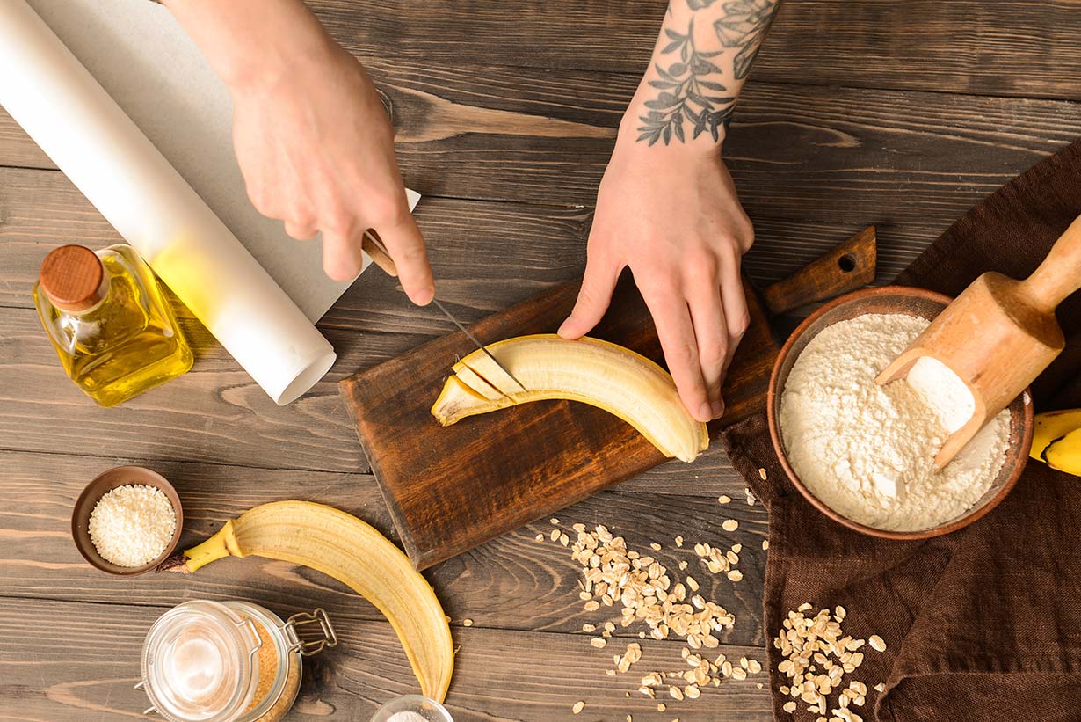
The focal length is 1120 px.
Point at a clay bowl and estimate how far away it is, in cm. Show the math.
Position in the image: (911, 308)
Opposite edges: (808, 318), (997, 502)
Size in the image = √((997 − 808)² + (502 − 318)²) = 264 px
Actual size ≈ 16.3 cm
Distance from the camera = focal length × actual size ÷ size in the image = 1120 × 16.3 ÷ 264 = 69.2 cm
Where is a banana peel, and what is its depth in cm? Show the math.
Position in the image: (348, 566)
Opposite edges: (238, 516), (450, 633)
Size in the image = √((450 − 238)² + (633 − 516)²) = 242 px
Actual size ≈ 16.2 cm
Distance from the camera = focal length × actual size ÷ size in the image = 1120 × 16.2 ÷ 242 = 75.0 cm
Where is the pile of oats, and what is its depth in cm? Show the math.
Position in the image: (657, 608)
Opposite edges: (554, 519), (743, 679)
Size in the image = √((743 − 554)² + (679 − 519)²) = 248 px
Actual size ≈ 16.7 cm
Distance from the camera = focal length × actual size ÷ size in the image = 1120 × 16.7 ÷ 248 = 75.4 cm
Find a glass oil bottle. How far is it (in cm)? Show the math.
Position in the image: (109, 322)
Opposite edges: (55, 250), (156, 384)
Size in the image = √((156 − 55)² + (384 − 250)²) = 168 px
Actual size ≈ 10.8 cm
Distance from the camera = focal length × actual size ÷ size in the image = 1120 × 10.8 ÷ 168 = 72.0 cm
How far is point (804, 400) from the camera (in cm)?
69.0
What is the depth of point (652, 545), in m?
0.76
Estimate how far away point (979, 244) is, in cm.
73.1
